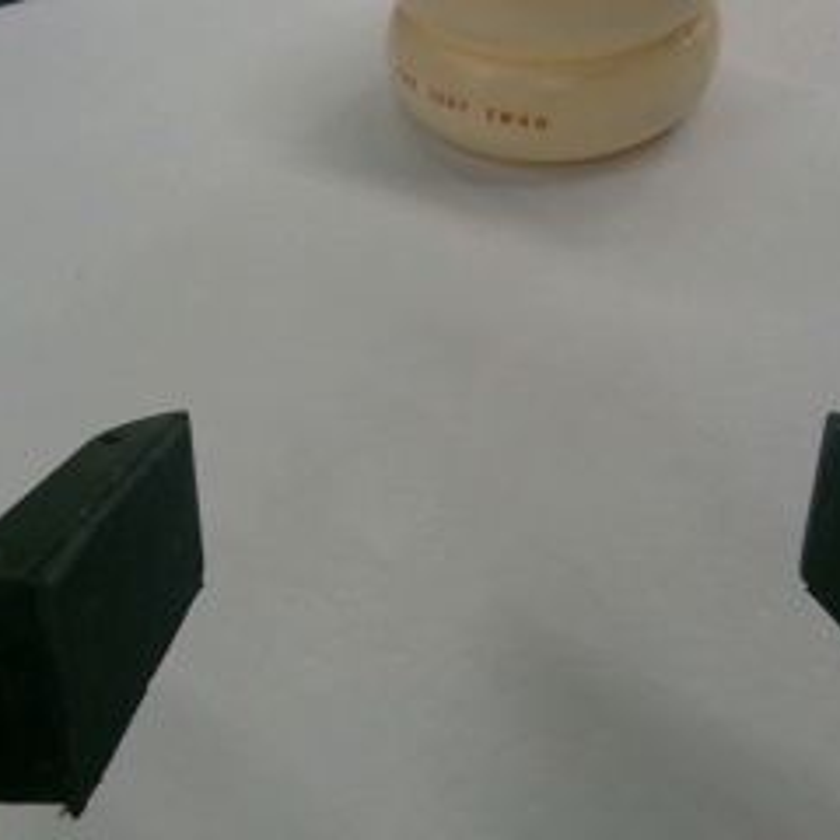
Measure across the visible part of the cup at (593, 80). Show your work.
Actual size ≈ 9.1 cm
Edge pixels: (397, 80), (708, 80)
Size in pixels = 708 - 397 = 311 px
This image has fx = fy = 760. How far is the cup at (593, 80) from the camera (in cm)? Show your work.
Distance = focal length × actual size / size in pixels = 760 × 9.1 / 311 = 22.2 cm
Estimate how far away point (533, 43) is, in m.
0.20
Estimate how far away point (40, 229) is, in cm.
23.2
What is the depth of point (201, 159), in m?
0.25
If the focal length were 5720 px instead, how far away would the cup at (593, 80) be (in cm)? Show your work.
Distance = focal length × actual size / size in pixels = 5720 × 9.1 / 311 = 167.4 cm
